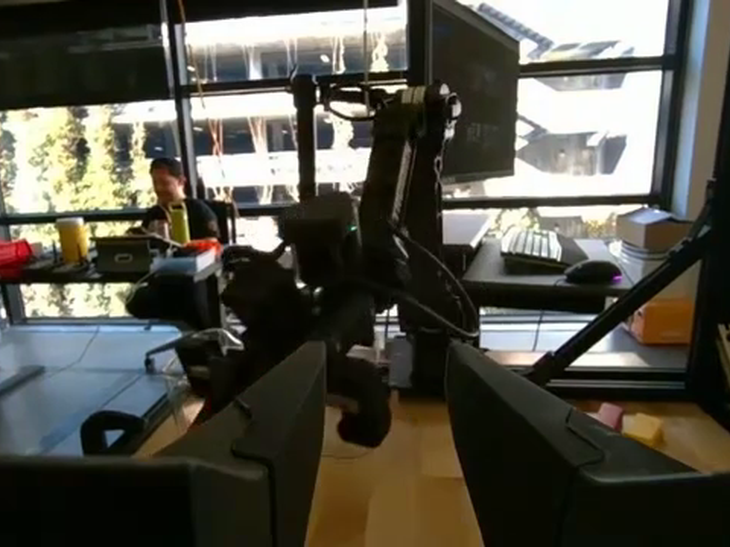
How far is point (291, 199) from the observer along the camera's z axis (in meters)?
3.353

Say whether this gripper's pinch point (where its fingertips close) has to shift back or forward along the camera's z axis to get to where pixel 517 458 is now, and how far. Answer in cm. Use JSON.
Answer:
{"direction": "back", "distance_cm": 3.9}

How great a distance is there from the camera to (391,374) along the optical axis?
754mm

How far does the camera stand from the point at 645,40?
3.101 m

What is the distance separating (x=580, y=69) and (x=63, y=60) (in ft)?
11.116

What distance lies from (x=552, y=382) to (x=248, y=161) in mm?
2960

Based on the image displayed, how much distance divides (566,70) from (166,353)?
10.302ft

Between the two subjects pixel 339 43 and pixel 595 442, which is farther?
pixel 339 43

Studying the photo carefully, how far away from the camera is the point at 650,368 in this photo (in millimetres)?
766

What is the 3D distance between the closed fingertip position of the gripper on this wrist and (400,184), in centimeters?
43.2

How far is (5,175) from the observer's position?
333.6cm

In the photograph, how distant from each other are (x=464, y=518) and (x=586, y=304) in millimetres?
703

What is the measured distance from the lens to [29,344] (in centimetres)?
331.6

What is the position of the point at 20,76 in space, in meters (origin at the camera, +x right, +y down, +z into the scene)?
(-2.356, -1.347, 3.212)

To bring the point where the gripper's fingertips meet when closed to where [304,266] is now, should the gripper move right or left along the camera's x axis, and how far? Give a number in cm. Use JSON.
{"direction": "left", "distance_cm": 5.5}

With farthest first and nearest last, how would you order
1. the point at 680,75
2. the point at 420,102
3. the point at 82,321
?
the point at 82,321 → the point at 680,75 → the point at 420,102

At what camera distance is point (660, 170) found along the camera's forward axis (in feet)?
10.814

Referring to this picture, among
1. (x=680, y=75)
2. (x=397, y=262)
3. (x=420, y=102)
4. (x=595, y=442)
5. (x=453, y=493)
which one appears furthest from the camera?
(x=680, y=75)

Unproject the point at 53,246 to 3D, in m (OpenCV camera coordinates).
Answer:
(-1.518, -0.130, 2.302)

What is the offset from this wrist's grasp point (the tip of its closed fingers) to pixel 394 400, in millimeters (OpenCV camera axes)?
(38, 165, 608)

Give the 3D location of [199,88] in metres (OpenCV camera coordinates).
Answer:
(-1.105, -1.233, 3.225)

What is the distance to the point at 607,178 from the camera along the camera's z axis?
10.980 ft

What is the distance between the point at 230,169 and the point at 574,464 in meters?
3.498

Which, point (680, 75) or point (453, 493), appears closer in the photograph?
point (453, 493)

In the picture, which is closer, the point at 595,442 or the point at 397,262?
the point at 595,442

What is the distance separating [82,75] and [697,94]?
3.838m

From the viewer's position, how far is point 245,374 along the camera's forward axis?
0.375m
